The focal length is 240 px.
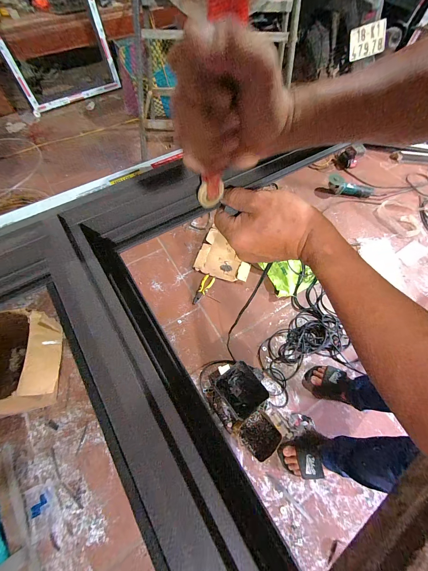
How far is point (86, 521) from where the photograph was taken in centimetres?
80.8

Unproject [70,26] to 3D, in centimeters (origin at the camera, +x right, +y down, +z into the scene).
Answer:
(-102.9, -186.1, 173.3)

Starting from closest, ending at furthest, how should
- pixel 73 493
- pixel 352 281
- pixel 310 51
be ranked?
pixel 352 281
pixel 73 493
pixel 310 51

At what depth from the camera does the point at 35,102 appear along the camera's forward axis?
70.33 inches

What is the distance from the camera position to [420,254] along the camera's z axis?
1.310m

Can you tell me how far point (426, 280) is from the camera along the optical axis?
1227mm

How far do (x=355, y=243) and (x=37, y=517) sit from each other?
1.777m

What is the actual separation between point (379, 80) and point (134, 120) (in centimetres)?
205.3

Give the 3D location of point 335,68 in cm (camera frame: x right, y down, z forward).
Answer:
(85.1, -152.6, 169.5)

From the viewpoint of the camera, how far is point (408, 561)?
16.2 centimetres

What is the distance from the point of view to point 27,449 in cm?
89.6

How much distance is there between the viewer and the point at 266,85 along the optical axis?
0.581ft

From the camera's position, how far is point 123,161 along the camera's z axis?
1.659 metres

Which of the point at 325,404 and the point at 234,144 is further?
the point at 325,404

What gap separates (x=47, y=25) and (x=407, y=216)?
272.2 cm

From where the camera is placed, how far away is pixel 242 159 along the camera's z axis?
0.236 metres

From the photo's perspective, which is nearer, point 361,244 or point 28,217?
point 28,217

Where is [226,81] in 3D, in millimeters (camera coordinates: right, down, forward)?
(9, -139, 164)

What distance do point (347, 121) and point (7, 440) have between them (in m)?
1.346

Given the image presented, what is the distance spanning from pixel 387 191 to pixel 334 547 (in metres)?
1.773

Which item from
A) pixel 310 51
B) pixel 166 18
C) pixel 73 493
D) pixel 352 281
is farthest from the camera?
pixel 310 51

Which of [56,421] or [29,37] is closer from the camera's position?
[56,421]

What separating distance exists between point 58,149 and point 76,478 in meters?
1.902
